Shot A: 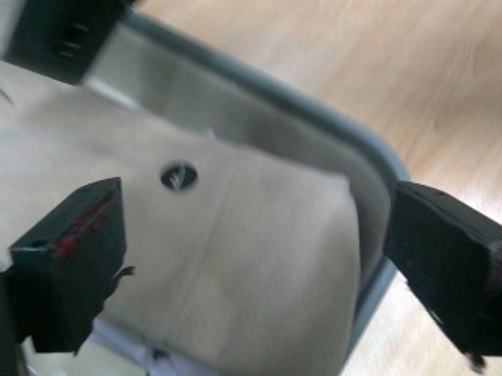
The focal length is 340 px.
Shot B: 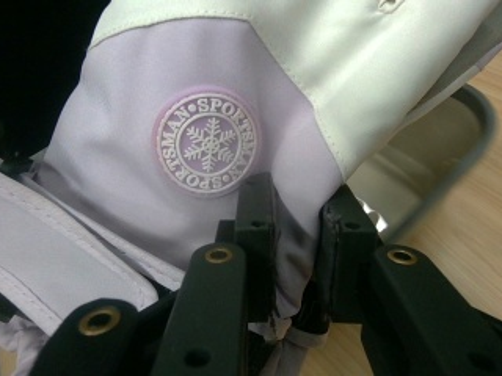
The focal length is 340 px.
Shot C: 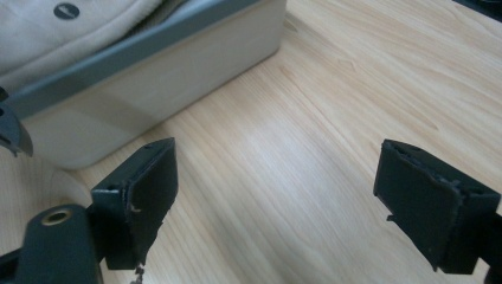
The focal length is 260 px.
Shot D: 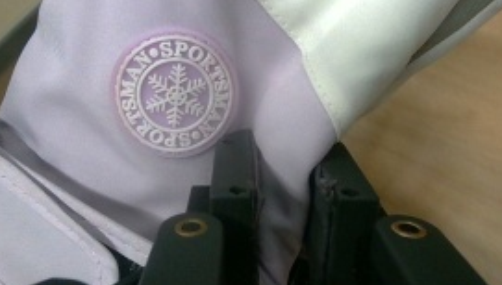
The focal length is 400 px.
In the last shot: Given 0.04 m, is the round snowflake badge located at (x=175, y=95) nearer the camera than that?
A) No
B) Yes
A)
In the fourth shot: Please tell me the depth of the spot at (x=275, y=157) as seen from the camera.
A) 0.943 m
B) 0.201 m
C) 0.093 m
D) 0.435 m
C)
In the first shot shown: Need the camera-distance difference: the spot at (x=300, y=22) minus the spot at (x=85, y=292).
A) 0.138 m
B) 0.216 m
B)
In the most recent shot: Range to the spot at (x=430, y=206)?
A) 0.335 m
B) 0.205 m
B)
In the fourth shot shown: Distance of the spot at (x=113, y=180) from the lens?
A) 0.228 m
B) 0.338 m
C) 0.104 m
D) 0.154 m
C)
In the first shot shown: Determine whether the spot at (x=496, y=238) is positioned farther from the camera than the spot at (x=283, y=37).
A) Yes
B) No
B)
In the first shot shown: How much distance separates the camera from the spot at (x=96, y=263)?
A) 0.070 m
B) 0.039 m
A)
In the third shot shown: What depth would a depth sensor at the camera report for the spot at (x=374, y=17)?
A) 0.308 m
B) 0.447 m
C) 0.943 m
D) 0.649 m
A)
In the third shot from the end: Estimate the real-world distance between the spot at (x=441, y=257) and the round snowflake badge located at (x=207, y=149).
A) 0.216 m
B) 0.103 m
A)
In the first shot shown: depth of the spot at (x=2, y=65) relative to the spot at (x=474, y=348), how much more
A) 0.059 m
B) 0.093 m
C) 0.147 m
A)
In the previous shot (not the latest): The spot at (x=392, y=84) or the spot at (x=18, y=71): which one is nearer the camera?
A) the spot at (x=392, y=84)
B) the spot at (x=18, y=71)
B)
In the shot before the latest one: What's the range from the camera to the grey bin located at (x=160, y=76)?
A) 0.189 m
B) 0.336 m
A)
